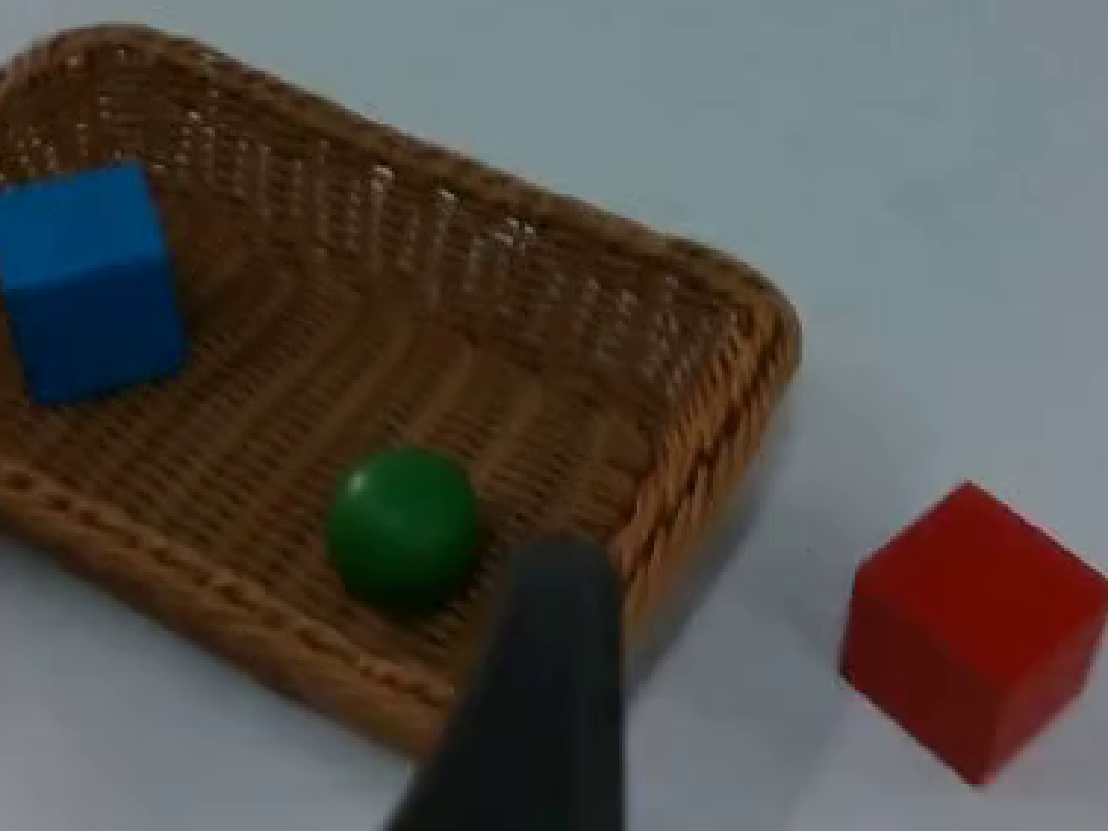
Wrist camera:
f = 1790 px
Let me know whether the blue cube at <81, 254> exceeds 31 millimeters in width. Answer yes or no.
yes
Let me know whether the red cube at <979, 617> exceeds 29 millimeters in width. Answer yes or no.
yes
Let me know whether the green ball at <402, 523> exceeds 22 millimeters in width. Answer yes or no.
yes
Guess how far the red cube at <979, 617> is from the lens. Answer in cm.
47 centimeters
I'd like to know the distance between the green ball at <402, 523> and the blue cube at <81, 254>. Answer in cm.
13 centimeters
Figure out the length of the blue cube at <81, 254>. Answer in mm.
70 millimeters
